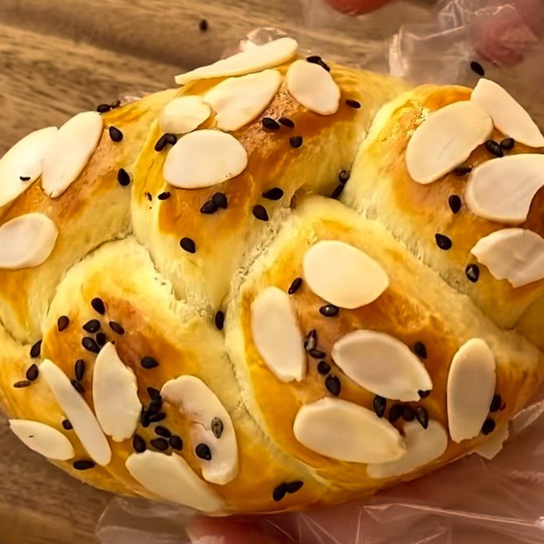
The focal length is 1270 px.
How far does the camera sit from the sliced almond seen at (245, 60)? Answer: About 20.9 cm.
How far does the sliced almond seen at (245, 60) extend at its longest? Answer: About 2.1 cm.
